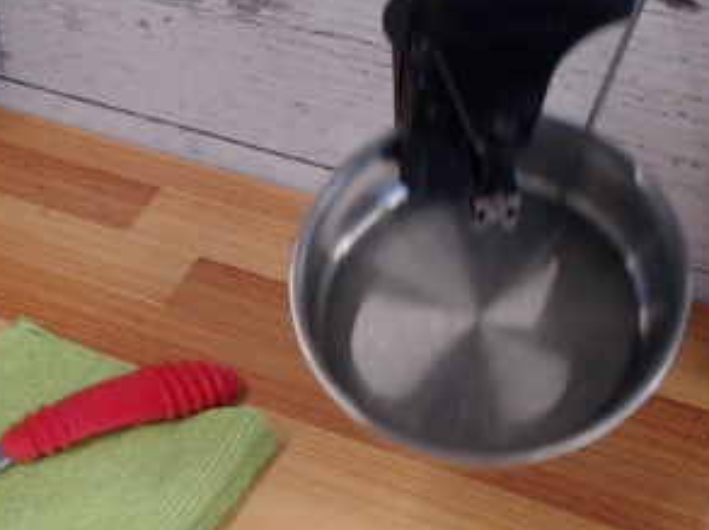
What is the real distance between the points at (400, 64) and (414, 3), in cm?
3.1
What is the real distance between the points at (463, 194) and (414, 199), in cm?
1.5
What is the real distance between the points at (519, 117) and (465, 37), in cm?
2.7
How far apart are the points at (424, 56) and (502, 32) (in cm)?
3.8
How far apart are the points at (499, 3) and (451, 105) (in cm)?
2.7
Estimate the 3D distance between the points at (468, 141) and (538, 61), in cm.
2.4
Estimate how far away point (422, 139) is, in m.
0.363
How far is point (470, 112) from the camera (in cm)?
33.0
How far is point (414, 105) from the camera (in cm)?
35.9
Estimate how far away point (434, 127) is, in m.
0.359
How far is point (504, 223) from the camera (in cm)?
34.7
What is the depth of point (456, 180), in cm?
39.0
